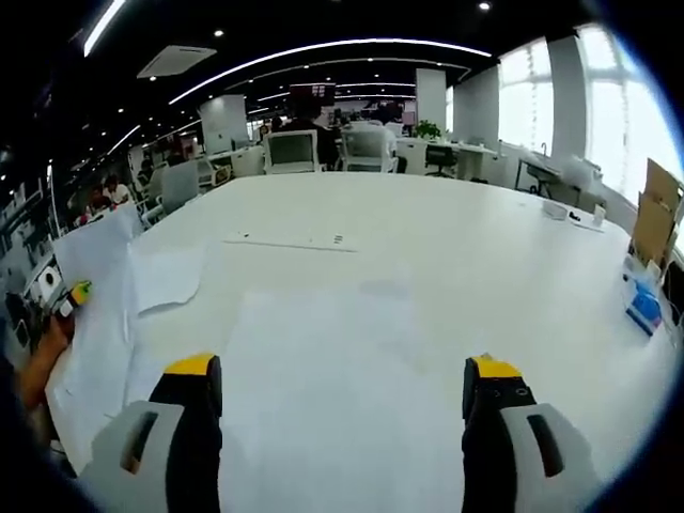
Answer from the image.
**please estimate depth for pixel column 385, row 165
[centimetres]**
213.3 cm

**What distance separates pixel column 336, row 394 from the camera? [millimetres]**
177 mm

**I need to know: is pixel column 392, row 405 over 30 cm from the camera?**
no

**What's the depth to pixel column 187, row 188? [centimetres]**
164.4 cm

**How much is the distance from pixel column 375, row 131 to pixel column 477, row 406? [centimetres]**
234.9 cm

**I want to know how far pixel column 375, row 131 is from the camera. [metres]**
1.978 m

